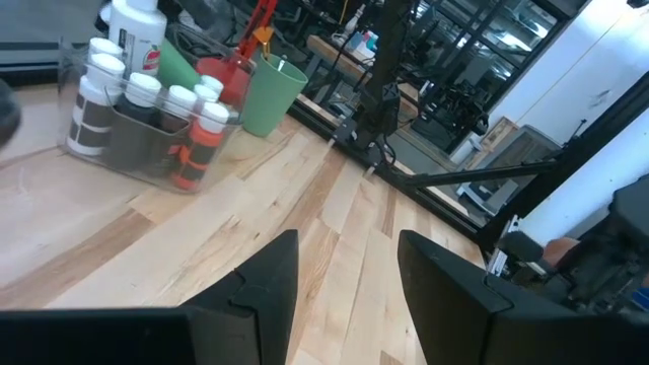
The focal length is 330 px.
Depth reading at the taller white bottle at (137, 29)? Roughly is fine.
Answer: Roughly 317 mm.
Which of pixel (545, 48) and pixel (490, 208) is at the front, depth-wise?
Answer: Pixel (490, 208).
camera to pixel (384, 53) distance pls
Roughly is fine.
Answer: Roughly 614 mm.
